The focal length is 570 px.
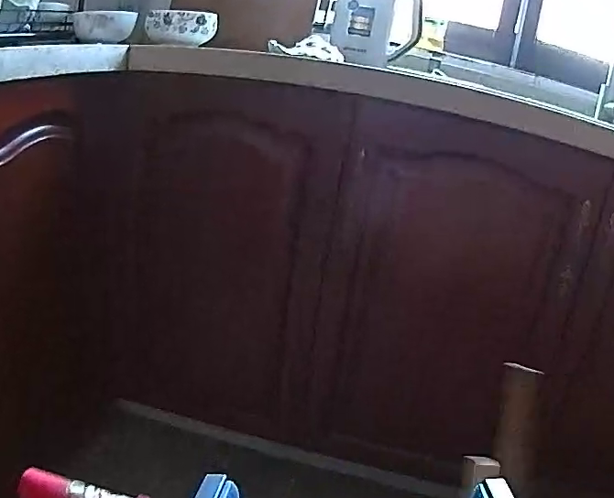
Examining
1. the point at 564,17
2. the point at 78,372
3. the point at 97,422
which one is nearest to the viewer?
the point at 78,372

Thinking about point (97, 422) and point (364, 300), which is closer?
point (364, 300)

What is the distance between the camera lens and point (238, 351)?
1042mm

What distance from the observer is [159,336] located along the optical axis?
3.530 feet

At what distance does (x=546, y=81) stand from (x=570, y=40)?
150 millimetres

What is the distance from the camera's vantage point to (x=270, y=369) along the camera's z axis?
1035 millimetres

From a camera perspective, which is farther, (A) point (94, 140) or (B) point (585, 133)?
(A) point (94, 140)

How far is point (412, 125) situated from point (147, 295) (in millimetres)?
578

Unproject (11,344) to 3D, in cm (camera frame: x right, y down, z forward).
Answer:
(-46.3, 12.8, 78.8)

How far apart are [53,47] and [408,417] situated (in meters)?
0.862

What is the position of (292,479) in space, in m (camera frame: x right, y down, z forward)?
(-0.032, 0.449, 1.044)

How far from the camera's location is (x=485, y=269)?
2.876 feet

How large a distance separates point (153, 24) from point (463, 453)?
3.528 ft

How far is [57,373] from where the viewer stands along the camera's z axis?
0.933 meters

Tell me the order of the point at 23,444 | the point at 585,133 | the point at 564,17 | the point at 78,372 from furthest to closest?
the point at 564,17
the point at 78,372
the point at 23,444
the point at 585,133

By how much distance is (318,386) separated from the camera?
1.022 m

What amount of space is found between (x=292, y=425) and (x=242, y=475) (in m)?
0.143

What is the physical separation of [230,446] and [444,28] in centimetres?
112.8

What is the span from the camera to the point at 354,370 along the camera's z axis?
99.3cm

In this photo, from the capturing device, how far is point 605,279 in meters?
0.823

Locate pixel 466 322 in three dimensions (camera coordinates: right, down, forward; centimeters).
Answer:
(26.6, 11.9, 91.0)

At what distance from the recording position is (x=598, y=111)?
3.646 feet

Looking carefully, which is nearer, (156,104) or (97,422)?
(156,104)
